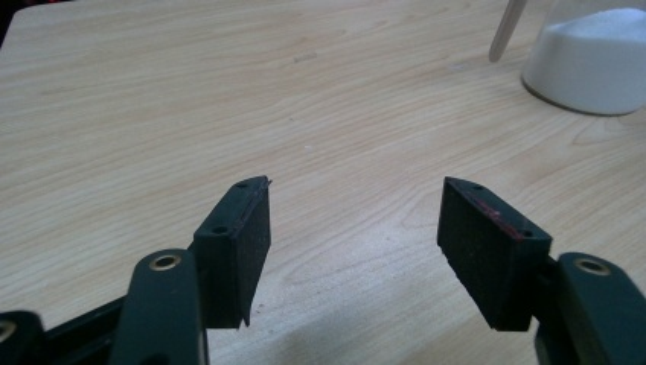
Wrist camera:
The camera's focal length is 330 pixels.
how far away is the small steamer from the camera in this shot I can't spot any small steamer.
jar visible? yes
